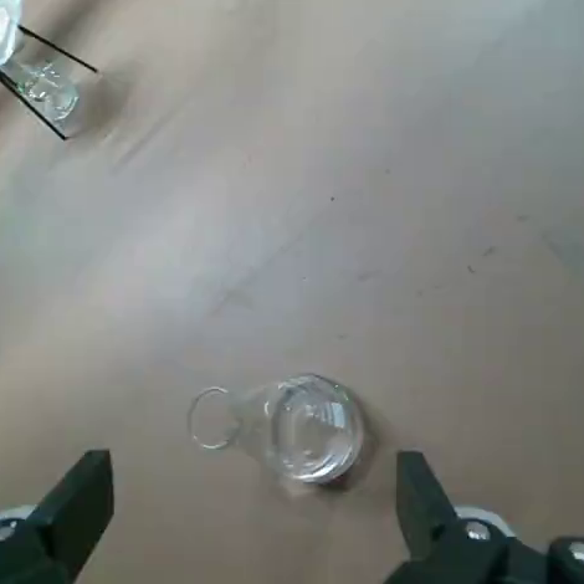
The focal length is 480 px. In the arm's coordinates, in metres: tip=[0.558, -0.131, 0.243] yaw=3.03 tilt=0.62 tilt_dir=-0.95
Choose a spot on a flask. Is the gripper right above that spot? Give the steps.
Flask: at (303, 430)
Spot straight below the gripper: (412, 453)
Gap right in the image ~ -0.088 m
Gap up in the image ~ 0.018 m
Image right, in the arm's axes = (cos(yaw), sin(yaw)) = (cos(3.03), sin(3.03)) = (-0.994, 0.111)
Image up, in the arm's axes = (-sin(yaw), cos(yaw)) = (-0.111, -0.994)
Move = gap right * image right + gap up * image up = -0.088 * (-0.994, 0.111) + 0.018 * (-0.111, -0.994) = (0.085, -0.028) m
Goal = tip + move = (0.558, -0.131) + (0.085, -0.028) = (0.643, -0.159) m
Length of the move = sqrt(0.085**2 + (-0.028)**2) = 0.089 m
Lined up (within 0.02 m)? 0.089 >= 0.02, so no
